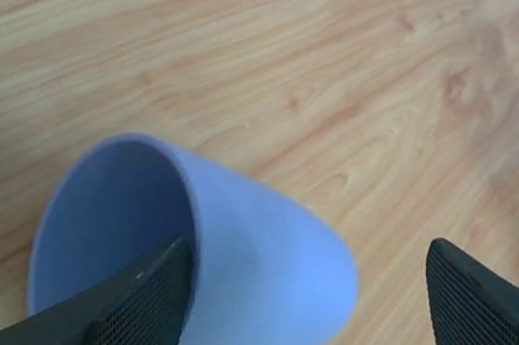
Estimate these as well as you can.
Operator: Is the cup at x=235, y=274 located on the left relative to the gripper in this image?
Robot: yes
